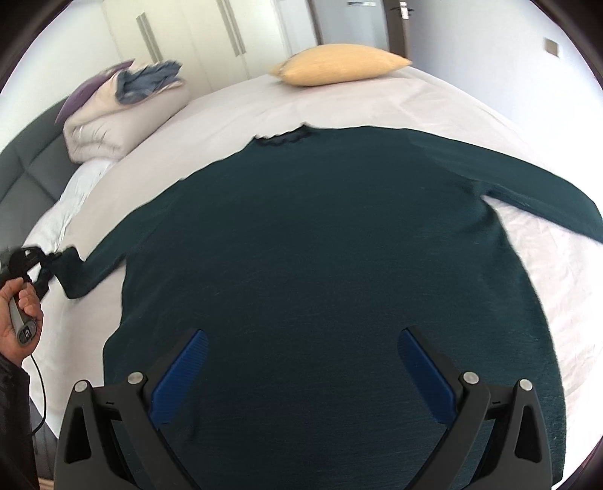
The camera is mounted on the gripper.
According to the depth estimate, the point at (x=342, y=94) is 487 mm from the camera.
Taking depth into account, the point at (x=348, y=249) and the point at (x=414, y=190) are 105 mm apart.
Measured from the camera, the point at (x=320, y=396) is 139 mm away.
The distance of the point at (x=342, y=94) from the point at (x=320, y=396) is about 637 mm.
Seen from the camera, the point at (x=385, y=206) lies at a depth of 218 mm.
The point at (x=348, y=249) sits 201 mm from the camera.
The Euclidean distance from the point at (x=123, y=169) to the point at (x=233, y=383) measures 904 mm.
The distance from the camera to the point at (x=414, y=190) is 222 mm.
